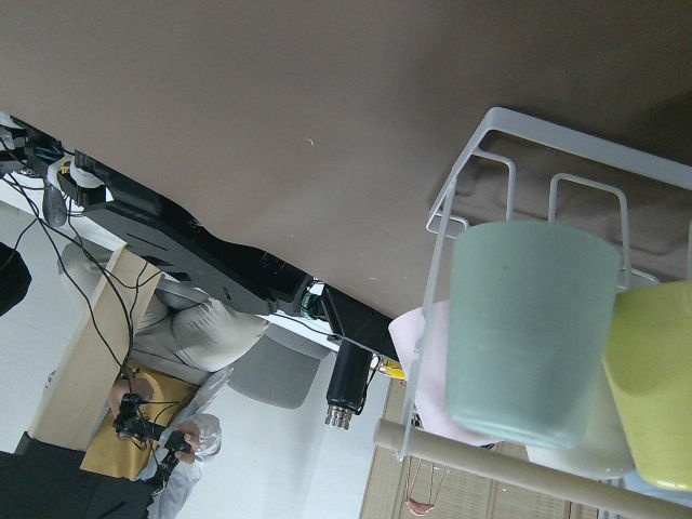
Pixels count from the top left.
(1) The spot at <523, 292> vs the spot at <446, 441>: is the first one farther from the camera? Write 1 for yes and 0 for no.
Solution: 0
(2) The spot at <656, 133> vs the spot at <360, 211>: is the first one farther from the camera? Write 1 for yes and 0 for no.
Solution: 0
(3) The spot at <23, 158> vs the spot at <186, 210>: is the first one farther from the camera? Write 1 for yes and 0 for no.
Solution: 1
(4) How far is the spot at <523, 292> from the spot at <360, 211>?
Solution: Roughly 22.5 centimetres.
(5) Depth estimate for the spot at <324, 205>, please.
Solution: Roughly 42.3 centimetres.
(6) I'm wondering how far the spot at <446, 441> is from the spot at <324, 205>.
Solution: Roughly 22.5 centimetres.
